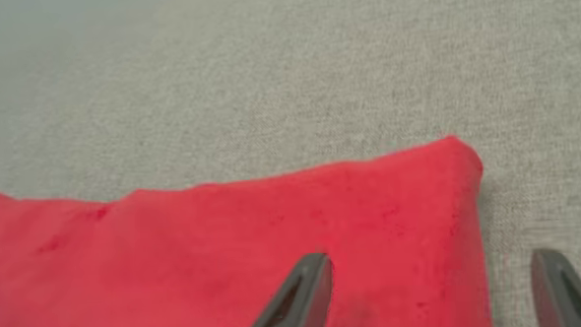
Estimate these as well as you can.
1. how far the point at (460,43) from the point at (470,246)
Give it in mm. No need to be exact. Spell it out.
One hundred two millimetres.
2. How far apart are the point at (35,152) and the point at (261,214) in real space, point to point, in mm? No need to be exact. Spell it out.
One hundred eighty-five millimetres.
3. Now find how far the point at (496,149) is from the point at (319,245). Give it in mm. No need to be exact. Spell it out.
Sixty-five millimetres.
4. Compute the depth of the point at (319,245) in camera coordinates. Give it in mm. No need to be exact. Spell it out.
One hundred fifty-three millimetres.
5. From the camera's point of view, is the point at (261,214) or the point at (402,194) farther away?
The point at (261,214).
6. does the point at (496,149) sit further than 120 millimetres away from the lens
Yep.
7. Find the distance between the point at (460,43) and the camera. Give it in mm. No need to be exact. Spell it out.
Two hundred millimetres.
